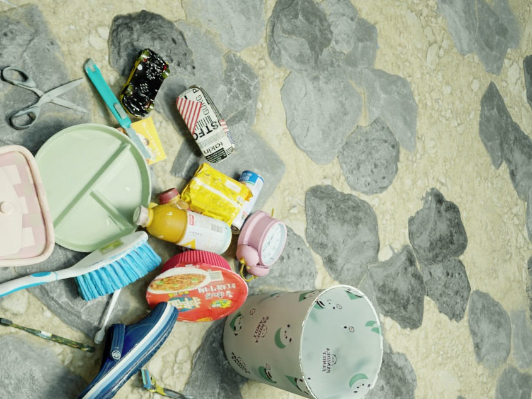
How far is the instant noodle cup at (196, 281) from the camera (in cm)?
110.9
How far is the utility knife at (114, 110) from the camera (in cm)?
108.7
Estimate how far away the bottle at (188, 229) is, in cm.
108.2
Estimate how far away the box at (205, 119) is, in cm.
120.4
